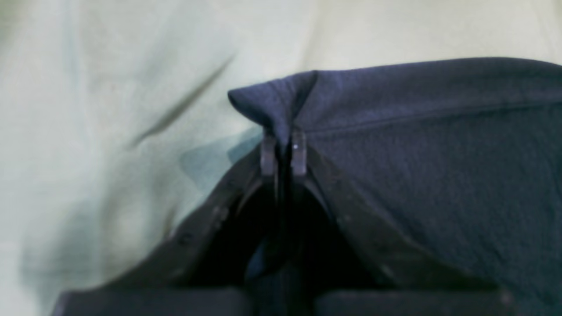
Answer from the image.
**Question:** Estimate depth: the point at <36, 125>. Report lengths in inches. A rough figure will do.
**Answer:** 5 in

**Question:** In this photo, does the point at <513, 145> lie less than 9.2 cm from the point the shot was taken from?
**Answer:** no

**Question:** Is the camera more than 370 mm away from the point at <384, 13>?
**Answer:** no

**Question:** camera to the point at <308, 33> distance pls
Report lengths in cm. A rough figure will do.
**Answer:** 14 cm

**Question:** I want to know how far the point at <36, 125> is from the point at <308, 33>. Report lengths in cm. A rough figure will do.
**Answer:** 15 cm

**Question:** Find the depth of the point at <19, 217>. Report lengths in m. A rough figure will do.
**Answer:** 0.11 m

